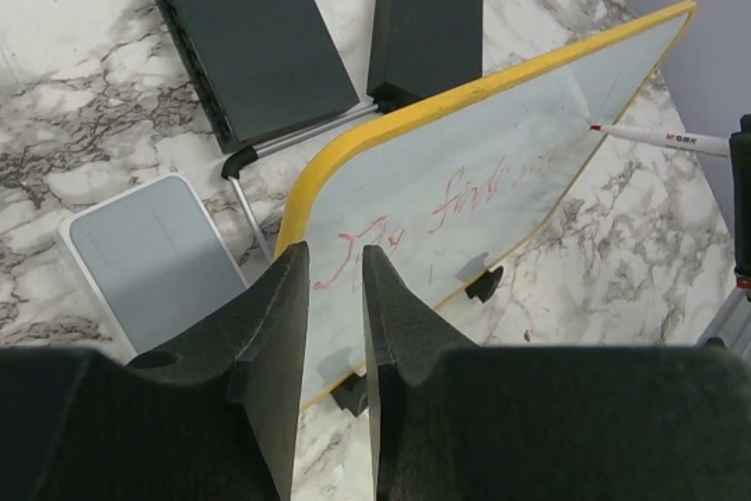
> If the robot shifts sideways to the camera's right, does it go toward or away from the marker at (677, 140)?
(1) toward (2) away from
1
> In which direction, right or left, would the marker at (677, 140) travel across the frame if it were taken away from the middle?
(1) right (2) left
1
